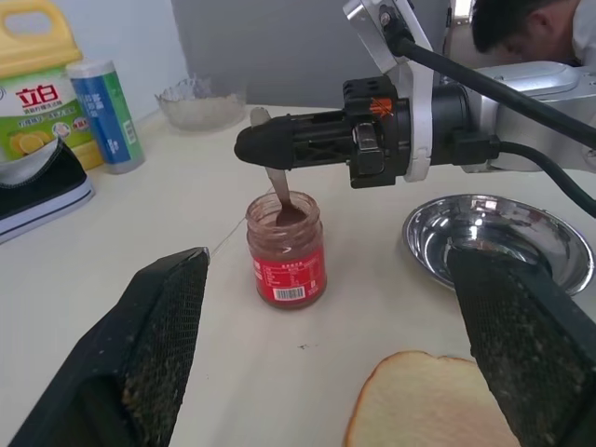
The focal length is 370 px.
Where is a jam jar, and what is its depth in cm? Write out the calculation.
Pixel: (289, 253)
Edge pixels: (250, 253), (323, 248)
Apparent size = sqrt((323 - 250)**2 + (253 - 248)**2) = 73 px
Physical size ~ 5.3 cm
Distance from the camera = focal length * physical size / apparent size = 370 * 5.3 / 73 = 26.9 cm
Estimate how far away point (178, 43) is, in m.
0.786
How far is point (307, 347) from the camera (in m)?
0.261
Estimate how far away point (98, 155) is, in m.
0.549
